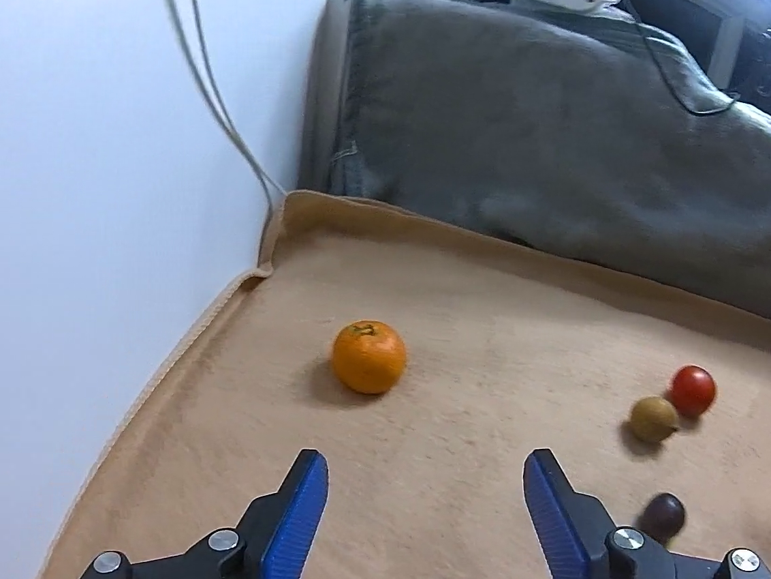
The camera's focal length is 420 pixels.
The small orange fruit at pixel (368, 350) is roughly 0.036 m across.
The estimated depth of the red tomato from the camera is 0.221 m.
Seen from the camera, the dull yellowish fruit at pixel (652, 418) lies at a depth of 0.201 m.
